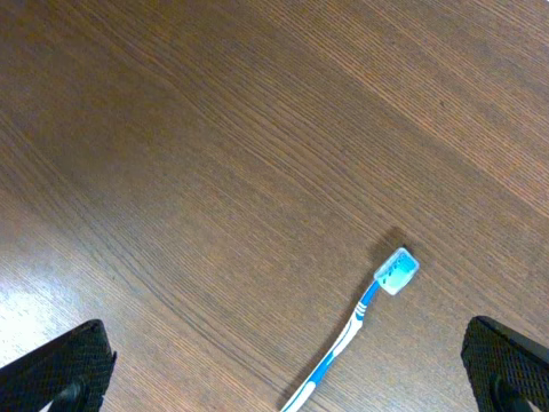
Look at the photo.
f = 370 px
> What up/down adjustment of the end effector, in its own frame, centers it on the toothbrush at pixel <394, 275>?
Down: 4.7 in
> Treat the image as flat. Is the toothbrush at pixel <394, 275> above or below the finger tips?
Above
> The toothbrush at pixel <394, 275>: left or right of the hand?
Right
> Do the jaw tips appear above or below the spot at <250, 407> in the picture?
Above
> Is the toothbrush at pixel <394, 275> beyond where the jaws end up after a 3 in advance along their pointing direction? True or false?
True
